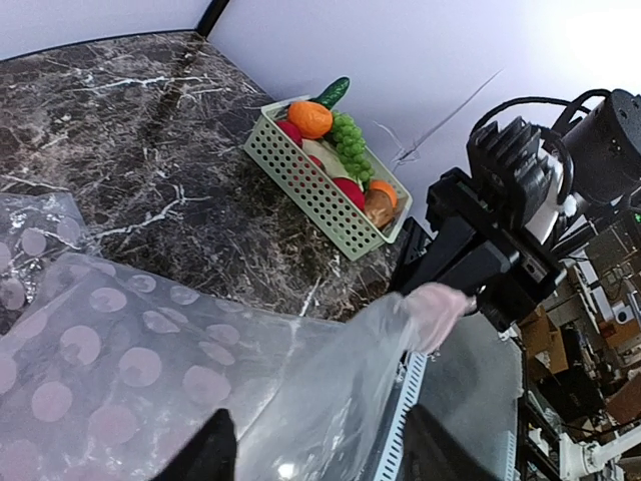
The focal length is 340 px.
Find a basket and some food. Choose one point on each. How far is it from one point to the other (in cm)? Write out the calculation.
Basket: pixel (270, 147), depth ≈ 52.6 cm
Food: pixel (312, 119), depth ≈ 55.3 cm
Gap in the image plane ≈ 8.7 cm
Depth gap = 55.3 - 52.6 = 2.7 cm
Total distance = sqrt(gap in the image plane^2 + depth gap^2) = sqrt(8.7^2 + 2.7^2) = 9.1 cm
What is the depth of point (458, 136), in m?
0.679
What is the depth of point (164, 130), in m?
0.467
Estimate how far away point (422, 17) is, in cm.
57.9
